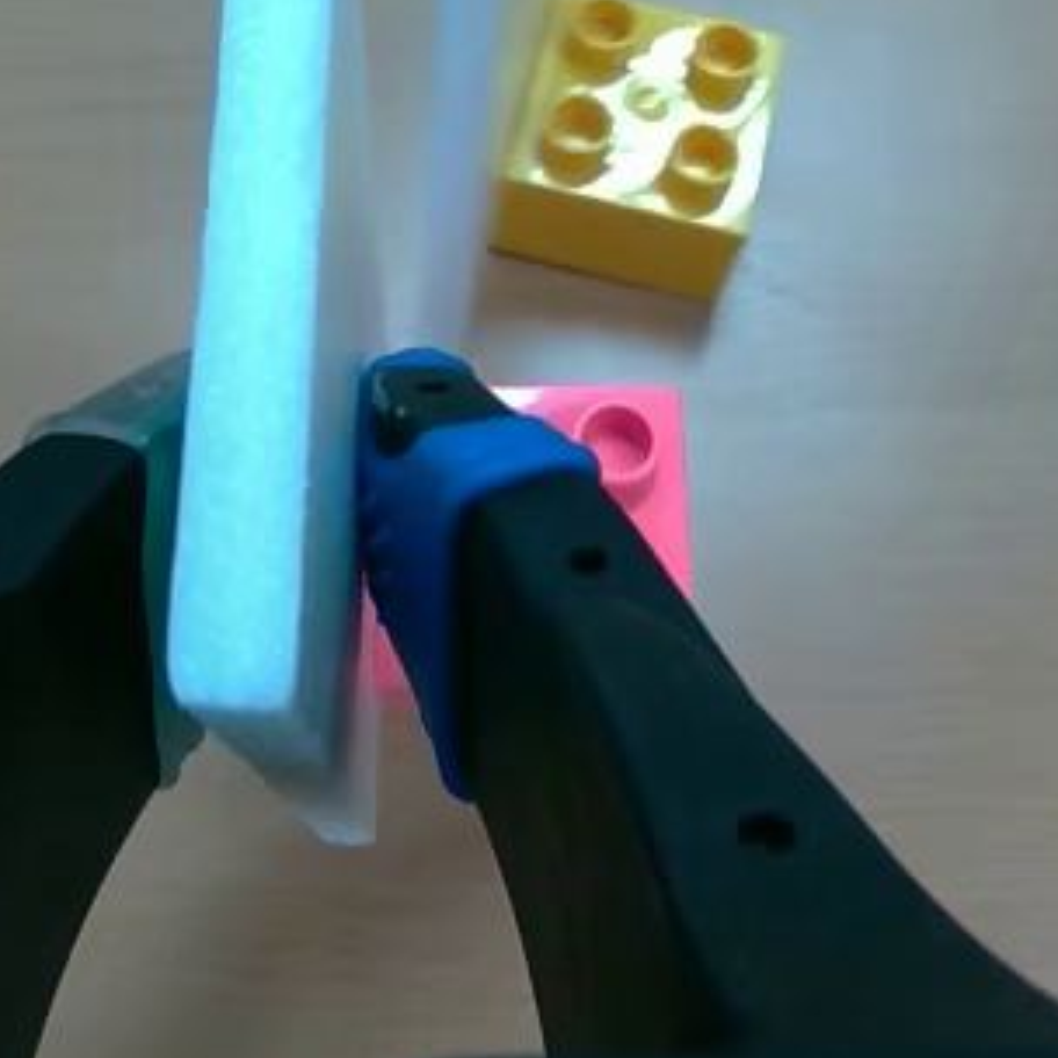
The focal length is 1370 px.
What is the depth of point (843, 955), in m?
0.058
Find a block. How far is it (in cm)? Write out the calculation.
Pixel: (645, 113)
Edges: (605, 277), (671, 13)
Apparent size = sqrt((671 - 605)^2 + (277 - 13)^2) = 272 px
Real size ≈ 3.7 cm
Distance from the camera = focal length * real size / apparent size = 1370 * 3.7 / 272 = 18.6 cm
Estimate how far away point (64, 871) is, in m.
0.097
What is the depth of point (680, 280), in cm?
19.1
